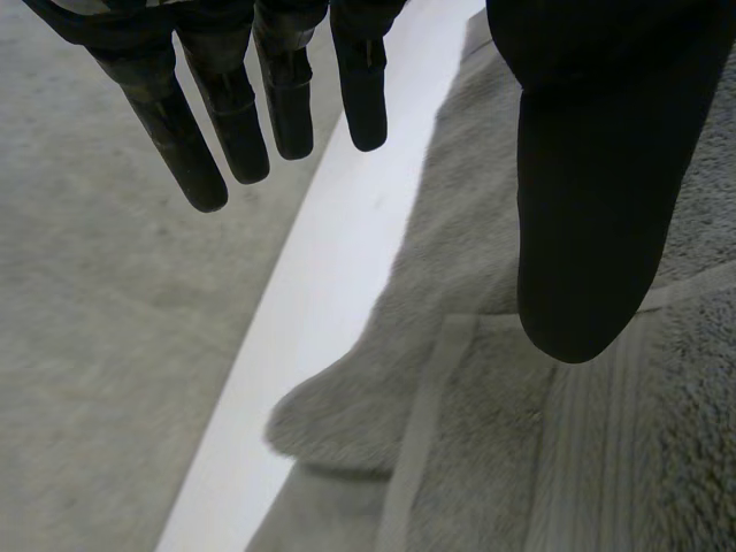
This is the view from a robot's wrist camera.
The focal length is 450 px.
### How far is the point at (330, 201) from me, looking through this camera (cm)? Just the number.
57.2

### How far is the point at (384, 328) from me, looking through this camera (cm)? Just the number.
31.4

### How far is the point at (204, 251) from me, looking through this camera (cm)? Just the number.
59.4

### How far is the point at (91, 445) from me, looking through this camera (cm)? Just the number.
47.5

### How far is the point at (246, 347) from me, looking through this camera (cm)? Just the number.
56.7

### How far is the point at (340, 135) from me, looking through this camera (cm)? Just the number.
71.4

